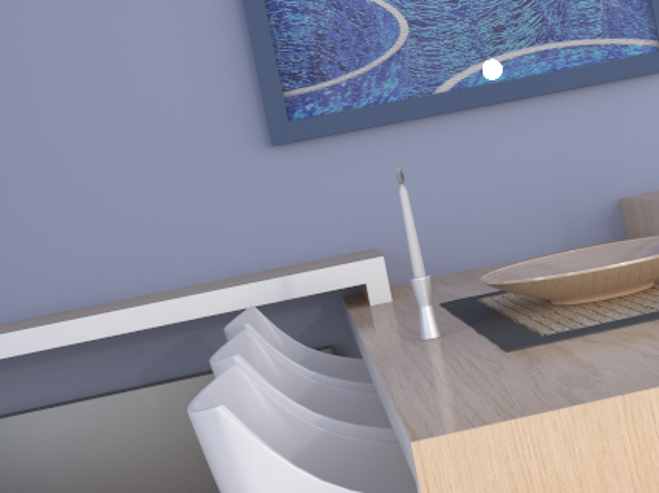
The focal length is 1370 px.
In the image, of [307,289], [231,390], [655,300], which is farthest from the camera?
[307,289]

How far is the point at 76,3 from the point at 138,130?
0.40m

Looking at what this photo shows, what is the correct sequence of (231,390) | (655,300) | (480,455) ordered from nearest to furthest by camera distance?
1. (480,455)
2. (231,390)
3. (655,300)

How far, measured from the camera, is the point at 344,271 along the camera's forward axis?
3.63 m

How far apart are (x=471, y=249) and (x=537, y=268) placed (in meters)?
1.08

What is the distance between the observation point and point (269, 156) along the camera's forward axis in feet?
13.4

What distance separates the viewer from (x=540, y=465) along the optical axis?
1.77 m

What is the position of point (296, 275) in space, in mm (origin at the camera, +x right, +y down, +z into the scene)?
(-84, 76, 3629)

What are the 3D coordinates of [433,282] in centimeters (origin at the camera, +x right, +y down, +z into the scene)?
(30, 10, 395)

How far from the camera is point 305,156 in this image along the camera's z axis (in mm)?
4077

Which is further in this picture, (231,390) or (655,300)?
(655,300)

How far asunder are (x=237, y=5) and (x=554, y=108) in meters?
0.99

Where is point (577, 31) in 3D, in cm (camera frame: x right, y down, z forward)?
(74, -64, 401)

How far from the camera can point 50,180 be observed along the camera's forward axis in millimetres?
4059

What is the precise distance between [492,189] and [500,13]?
0.53 m

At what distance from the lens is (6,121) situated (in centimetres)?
405

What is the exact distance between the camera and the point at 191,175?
13.3 ft

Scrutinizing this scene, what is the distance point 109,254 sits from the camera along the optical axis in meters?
4.07

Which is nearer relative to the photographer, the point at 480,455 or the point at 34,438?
the point at 480,455

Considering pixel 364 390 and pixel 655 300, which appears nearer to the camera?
pixel 655 300

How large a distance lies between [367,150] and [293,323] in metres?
0.56

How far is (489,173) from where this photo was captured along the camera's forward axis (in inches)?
161

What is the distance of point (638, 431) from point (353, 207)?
237 centimetres
